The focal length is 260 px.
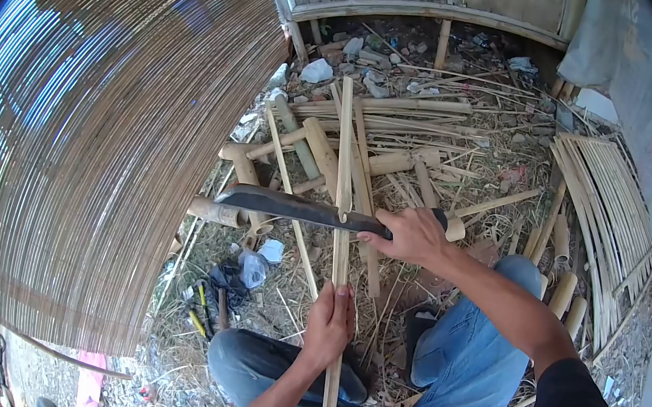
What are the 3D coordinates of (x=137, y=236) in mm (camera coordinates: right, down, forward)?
(-755, 117, 806)

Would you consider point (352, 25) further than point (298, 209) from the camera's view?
Yes

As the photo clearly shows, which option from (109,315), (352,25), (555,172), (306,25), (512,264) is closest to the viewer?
(512,264)

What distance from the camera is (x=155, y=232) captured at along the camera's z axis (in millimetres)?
896

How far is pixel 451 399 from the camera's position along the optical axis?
30.9 cm

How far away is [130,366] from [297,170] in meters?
1.332

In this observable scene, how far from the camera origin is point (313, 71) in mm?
1438

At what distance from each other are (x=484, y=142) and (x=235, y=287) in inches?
50.71

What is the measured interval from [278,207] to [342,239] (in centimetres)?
11.1

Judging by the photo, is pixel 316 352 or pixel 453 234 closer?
pixel 316 352

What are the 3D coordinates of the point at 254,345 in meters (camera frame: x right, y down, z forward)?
(-0.130, 0.254, 0.392)

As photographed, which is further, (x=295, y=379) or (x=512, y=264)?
(x=512, y=264)

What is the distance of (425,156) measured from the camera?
961 mm

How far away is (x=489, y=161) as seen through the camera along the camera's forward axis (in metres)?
0.965

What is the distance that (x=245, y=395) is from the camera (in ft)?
1.111

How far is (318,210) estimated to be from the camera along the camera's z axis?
391 millimetres

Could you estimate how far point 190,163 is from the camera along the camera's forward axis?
39.37 inches

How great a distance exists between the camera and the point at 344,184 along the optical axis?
418 millimetres

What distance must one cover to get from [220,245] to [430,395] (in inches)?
40.25

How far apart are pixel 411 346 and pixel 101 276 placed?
45.32 inches

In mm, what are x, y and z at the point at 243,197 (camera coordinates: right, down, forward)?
(-124, -10, 369)

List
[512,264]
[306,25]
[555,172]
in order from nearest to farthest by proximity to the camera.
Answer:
[512,264]
[555,172]
[306,25]

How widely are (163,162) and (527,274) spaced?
3.846 ft
